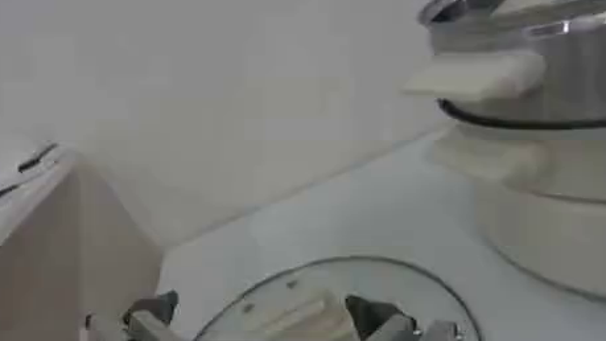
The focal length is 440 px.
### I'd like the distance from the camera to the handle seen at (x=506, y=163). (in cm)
~28.8 centimetres

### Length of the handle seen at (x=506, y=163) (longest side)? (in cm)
~8.4 centimetres

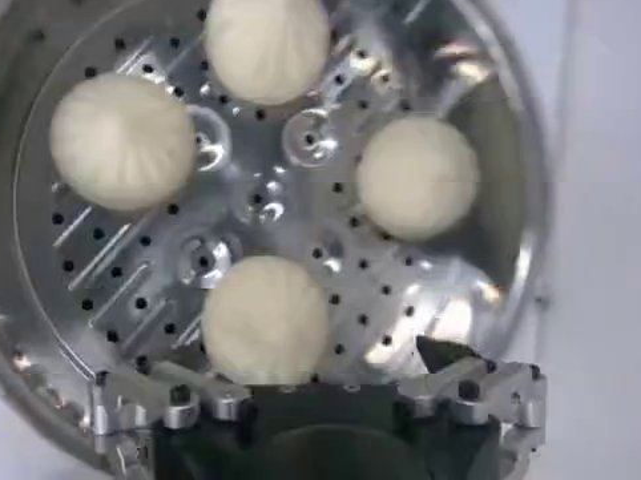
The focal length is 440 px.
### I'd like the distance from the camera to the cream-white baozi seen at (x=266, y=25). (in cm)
~23.5 centimetres

